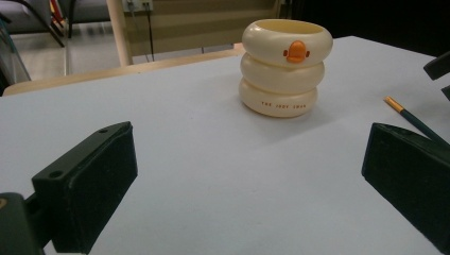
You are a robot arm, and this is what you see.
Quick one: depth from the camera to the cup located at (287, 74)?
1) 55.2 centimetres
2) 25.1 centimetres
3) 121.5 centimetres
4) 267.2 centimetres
2) 25.1 centimetres

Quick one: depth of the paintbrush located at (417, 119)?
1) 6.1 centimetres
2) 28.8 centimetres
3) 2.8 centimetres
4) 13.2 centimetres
2) 28.8 centimetres

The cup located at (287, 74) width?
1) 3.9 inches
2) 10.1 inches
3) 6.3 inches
1) 3.9 inches

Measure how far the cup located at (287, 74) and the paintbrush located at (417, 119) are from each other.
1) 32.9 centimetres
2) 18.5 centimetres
2) 18.5 centimetres

